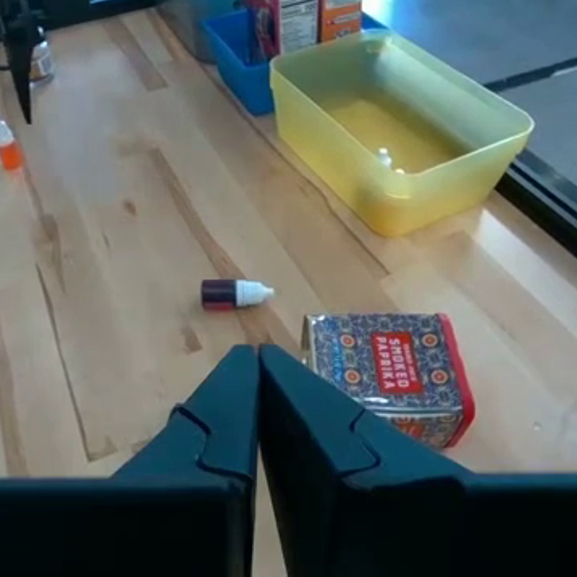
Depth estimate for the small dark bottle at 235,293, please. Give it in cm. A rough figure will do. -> 35 cm
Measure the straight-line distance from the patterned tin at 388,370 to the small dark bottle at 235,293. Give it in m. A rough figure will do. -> 0.12 m
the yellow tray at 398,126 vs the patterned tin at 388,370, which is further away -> the yellow tray
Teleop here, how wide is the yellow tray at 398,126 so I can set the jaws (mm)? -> 208 mm
